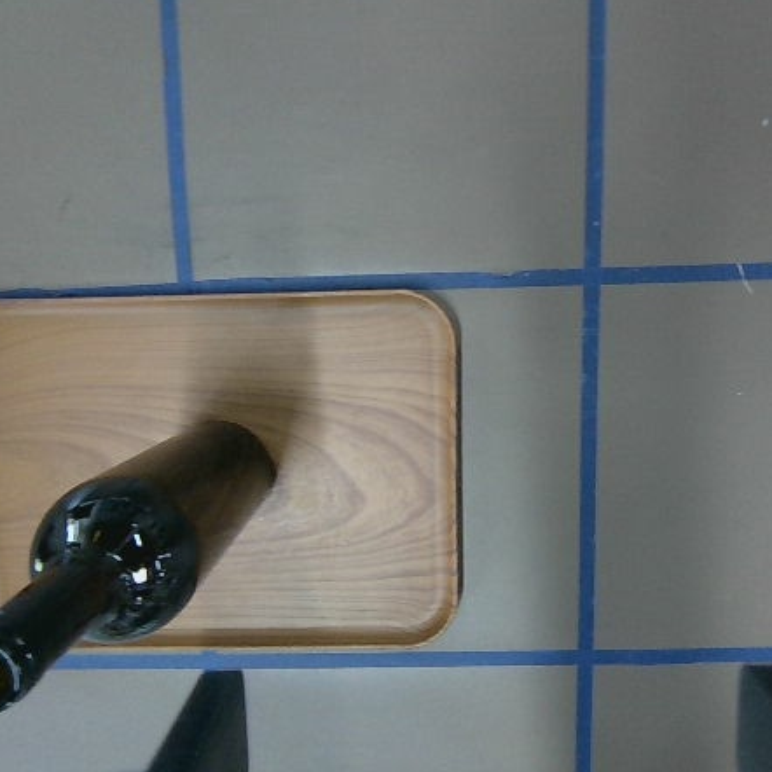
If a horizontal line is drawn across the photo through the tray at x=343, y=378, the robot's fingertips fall below it.
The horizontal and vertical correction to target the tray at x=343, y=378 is 0.065 m left and 0.031 m up.
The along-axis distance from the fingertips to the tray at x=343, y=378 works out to 0.341 m.
